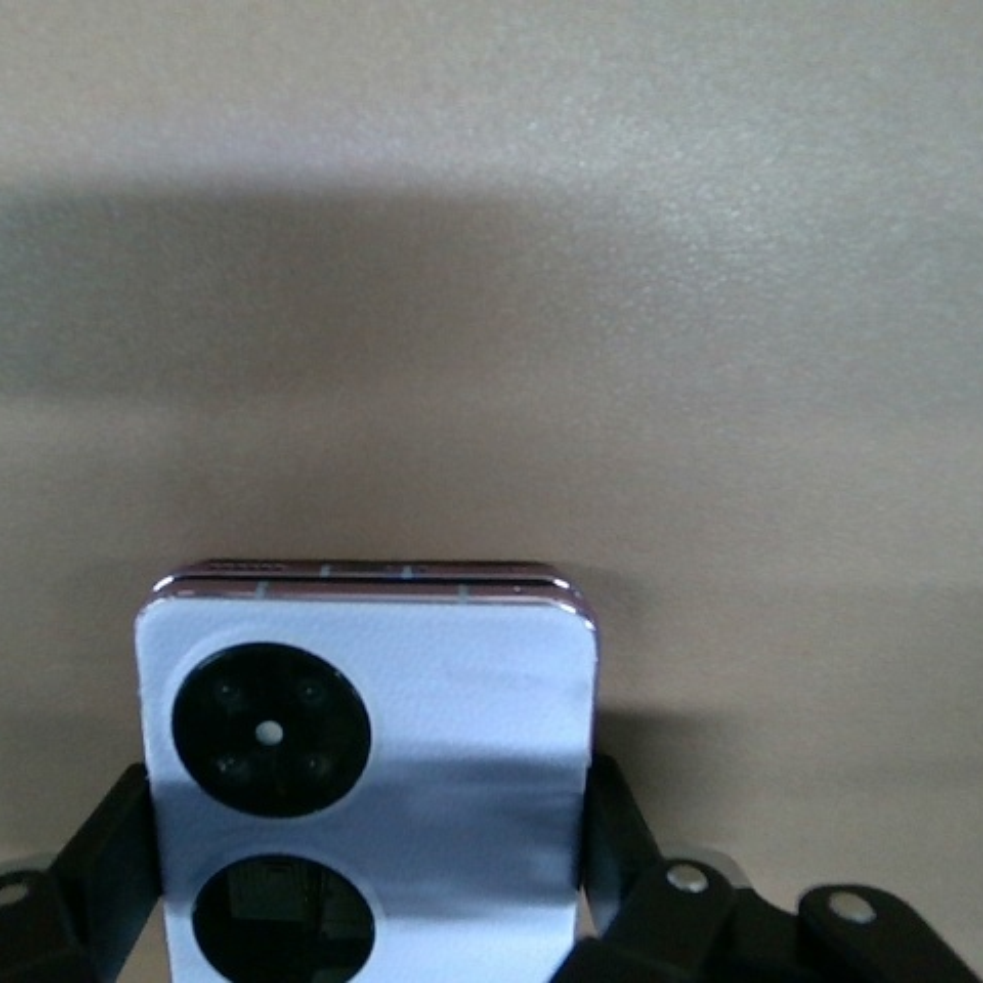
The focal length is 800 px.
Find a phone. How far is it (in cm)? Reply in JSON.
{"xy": [367, 732], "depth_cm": 12.8}
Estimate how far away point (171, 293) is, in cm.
12.2
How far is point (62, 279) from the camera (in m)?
0.12
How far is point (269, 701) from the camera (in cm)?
12.7
